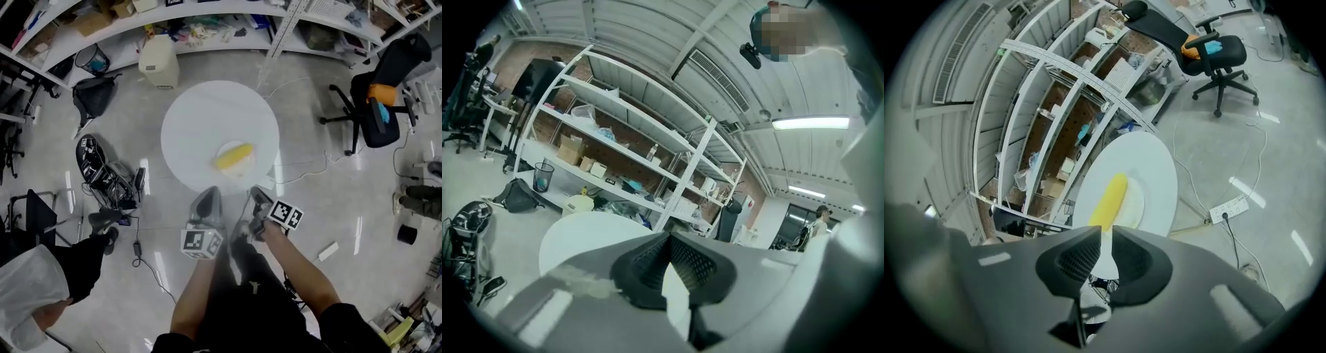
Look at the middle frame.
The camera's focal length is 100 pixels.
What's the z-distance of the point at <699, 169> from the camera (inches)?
76.0 in

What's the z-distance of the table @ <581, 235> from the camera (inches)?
10.7 in

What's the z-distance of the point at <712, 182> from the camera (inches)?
59.0 in

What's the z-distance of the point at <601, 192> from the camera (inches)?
54.6 in

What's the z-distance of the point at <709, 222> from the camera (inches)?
90.8 in

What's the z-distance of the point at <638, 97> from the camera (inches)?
51.5 in

